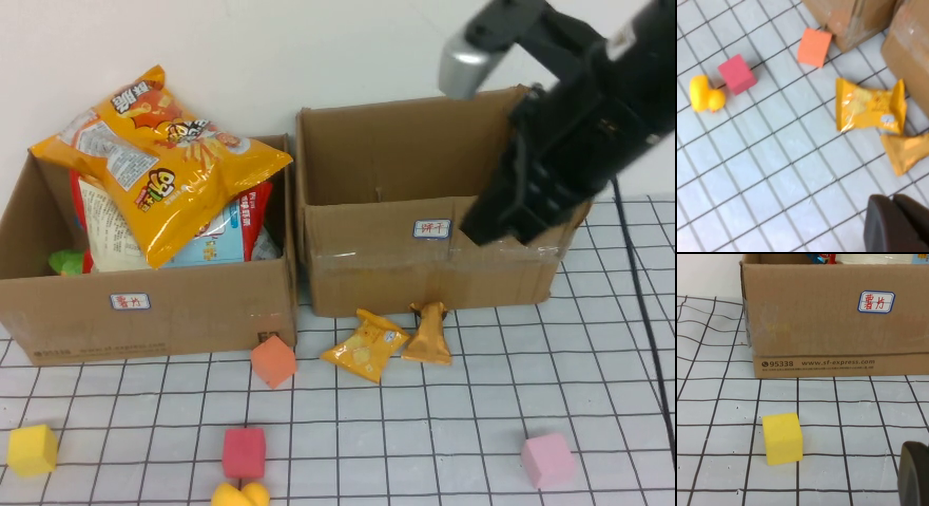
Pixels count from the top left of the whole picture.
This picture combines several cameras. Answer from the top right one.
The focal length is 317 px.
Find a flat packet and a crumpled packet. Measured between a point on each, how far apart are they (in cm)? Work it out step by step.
Flat packet: at (869, 104), depth ≈ 40.8 cm
Crumpled packet: at (910, 152), depth ≈ 39.3 cm
Difference in the image plane ≈ 7.5 cm
Depth difference = 40.8 - 39.3 = 1.5 cm
Total distance = √(difference in the image plane² + depth difference²) = √(7.5² + 1.5²) = 7.6 cm
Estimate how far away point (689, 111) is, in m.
0.462
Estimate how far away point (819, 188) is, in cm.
42.5
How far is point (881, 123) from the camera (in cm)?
40.8
